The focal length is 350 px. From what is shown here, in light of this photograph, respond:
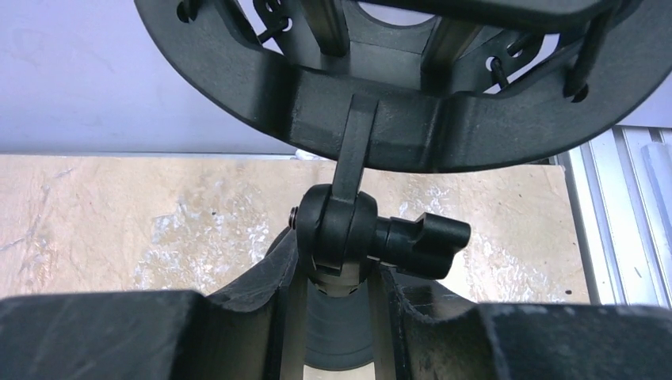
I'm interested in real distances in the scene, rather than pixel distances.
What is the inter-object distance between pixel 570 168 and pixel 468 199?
8.9 centimetres

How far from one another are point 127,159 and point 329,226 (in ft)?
0.898

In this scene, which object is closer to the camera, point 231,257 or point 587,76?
point 587,76

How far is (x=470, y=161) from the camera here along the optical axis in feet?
0.268

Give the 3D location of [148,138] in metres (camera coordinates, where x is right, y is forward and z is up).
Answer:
(-0.161, 0.285, 0.047)

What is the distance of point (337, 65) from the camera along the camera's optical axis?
0.335ft

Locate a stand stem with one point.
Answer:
(337,321)

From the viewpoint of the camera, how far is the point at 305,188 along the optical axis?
0.276 metres

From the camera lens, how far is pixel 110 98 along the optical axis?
0.241 m

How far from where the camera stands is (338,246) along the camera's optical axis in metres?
0.083

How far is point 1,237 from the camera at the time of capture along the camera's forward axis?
0.265 m

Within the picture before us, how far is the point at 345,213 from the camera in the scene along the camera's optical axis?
0.271 ft

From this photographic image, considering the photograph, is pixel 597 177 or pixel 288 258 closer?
pixel 288 258

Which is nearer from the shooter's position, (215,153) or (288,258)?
(288,258)

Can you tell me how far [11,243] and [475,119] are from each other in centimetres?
34.5

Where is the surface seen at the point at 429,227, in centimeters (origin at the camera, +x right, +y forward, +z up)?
(2.1, 8.1, -0.8)

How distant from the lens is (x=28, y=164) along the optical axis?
28.6cm
